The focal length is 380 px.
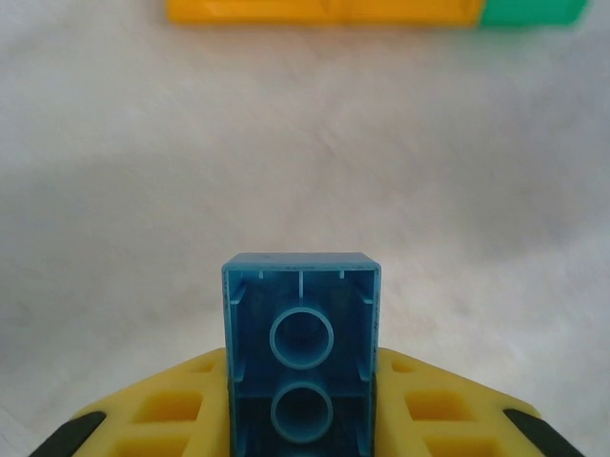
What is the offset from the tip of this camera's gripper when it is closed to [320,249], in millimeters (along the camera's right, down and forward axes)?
(13, -22, 157)

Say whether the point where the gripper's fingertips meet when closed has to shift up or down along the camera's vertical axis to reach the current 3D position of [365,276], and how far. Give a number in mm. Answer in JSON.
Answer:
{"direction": "up", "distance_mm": 25}

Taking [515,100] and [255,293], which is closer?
[255,293]

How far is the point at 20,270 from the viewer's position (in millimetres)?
198

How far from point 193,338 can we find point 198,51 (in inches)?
7.56

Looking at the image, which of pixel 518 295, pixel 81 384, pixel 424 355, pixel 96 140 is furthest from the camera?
pixel 518 295

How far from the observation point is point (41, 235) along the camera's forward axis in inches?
8.06

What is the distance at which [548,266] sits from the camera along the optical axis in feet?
0.995

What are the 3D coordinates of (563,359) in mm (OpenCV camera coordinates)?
(204, 100, 285)

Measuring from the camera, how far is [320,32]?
0.961ft

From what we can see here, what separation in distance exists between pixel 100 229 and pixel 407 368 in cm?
19.5

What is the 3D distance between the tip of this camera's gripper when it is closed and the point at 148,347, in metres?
0.145

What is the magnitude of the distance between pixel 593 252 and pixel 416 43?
9.35 inches

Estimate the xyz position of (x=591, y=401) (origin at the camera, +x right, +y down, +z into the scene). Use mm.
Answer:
(223, 131, 284)

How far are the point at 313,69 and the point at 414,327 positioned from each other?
0.202m

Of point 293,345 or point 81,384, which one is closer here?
point 293,345

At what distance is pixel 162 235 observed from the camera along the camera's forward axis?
223 mm

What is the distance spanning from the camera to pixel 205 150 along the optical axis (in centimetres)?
24.3

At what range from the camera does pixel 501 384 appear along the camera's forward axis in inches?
10.42

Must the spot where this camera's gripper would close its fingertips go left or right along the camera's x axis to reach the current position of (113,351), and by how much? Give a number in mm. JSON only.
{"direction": "left", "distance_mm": 102}

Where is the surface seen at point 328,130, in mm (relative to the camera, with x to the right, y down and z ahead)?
(21, -72, 273)

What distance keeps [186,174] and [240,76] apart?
8.4 cm

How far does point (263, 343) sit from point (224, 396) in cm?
1.3

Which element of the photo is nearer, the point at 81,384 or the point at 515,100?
the point at 81,384

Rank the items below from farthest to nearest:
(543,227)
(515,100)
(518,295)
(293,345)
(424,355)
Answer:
1. (515,100)
2. (543,227)
3. (518,295)
4. (424,355)
5. (293,345)

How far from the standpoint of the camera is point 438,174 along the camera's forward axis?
293 millimetres

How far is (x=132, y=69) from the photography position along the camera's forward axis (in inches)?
9.54
